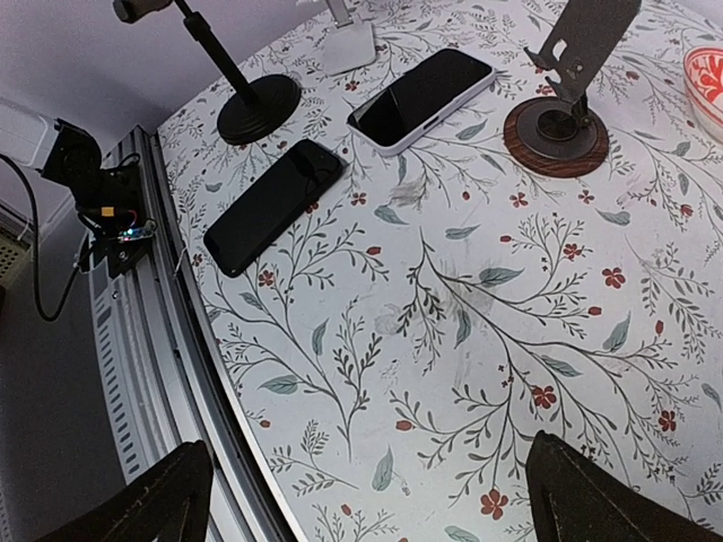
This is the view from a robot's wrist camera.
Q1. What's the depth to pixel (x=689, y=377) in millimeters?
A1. 180 millimetres

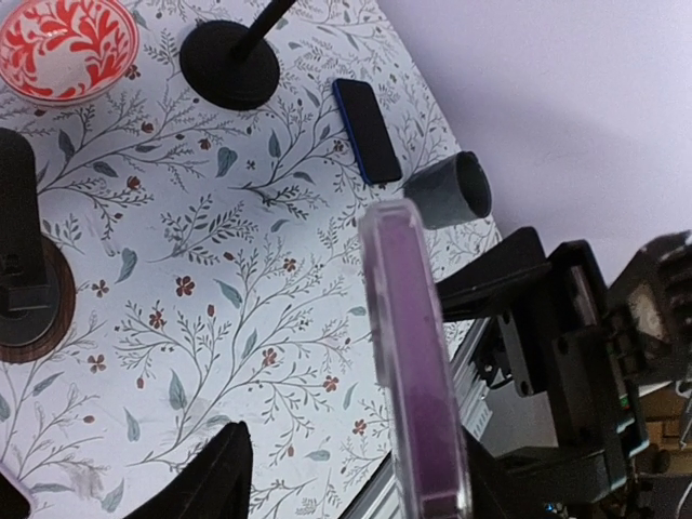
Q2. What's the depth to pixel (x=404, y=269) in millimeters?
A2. 70 millimetres

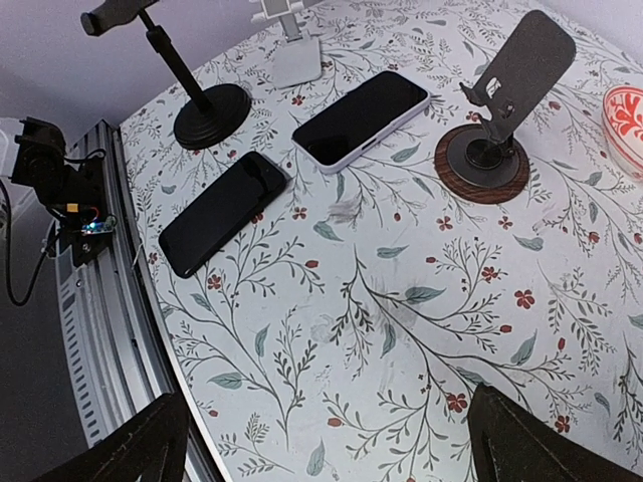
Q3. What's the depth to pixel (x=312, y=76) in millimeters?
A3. 406 millimetres

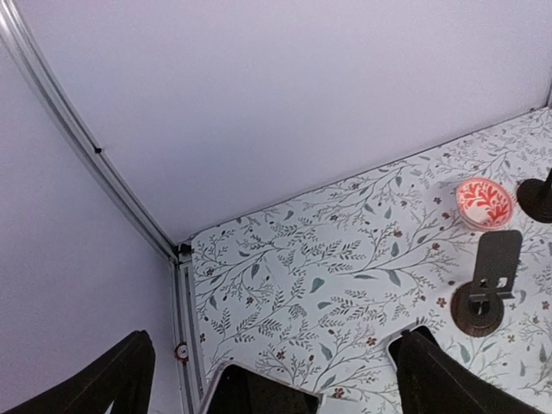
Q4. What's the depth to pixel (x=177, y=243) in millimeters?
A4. 638 millimetres

